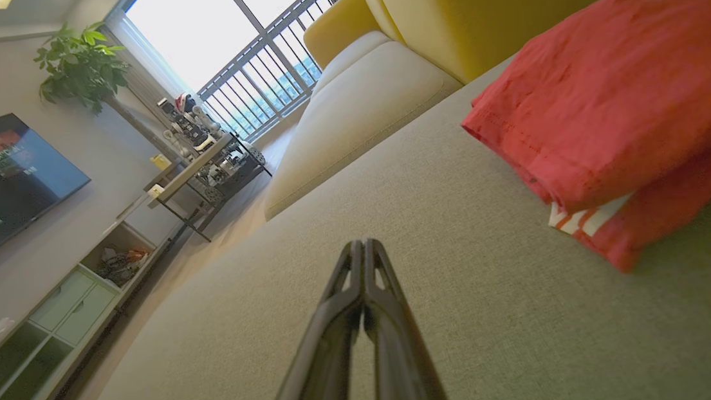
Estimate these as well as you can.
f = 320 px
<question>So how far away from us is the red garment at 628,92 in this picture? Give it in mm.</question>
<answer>152 mm</answer>
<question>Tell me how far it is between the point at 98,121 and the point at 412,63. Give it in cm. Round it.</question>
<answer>351 cm</answer>
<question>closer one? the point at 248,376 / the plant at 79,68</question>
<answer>the point at 248,376</answer>
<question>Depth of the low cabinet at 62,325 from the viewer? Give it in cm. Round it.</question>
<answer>173 cm</answer>
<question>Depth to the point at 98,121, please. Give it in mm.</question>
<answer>3130 mm</answer>
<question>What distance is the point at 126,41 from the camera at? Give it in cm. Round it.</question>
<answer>363 cm</answer>
